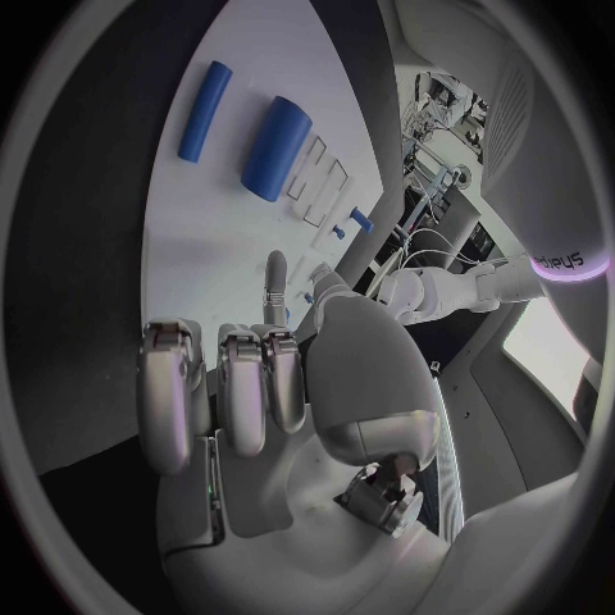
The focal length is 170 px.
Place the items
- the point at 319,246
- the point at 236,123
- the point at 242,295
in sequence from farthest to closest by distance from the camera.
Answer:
1. the point at 319,246
2. the point at 242,295
3. the point at 236,123

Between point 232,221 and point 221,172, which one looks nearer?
point 221,172

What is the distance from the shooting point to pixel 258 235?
17.8 centimetres

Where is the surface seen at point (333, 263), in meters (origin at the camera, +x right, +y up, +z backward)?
(0.070, 0.081, -0.388)

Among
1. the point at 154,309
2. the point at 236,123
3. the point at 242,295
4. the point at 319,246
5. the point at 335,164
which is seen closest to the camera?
the point at 236,123

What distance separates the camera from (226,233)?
5.76 inches

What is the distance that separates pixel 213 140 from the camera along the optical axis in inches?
3.47

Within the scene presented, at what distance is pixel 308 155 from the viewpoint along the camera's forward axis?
0.474 ft

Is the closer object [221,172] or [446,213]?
[221,172]

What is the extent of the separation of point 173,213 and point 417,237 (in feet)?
5.739

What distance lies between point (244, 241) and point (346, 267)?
37.4 centimetres

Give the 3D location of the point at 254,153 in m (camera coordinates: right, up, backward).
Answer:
(-0.036, 0.091, -0.104)

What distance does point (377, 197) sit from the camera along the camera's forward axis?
0.334 metres

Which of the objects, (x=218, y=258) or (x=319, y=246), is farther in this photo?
(x=319, y=246)

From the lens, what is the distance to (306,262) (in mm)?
292

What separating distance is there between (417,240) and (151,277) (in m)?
1.772

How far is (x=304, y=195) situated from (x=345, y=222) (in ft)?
0.471

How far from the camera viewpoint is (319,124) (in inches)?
5.25

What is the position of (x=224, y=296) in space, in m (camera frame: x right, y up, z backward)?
(-0.093, 0.010, -0.191)

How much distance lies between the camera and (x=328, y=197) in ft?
0.633

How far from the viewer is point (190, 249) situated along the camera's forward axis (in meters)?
0.128

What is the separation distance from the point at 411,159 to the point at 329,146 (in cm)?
155.9

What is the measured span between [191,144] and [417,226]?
1693 mm
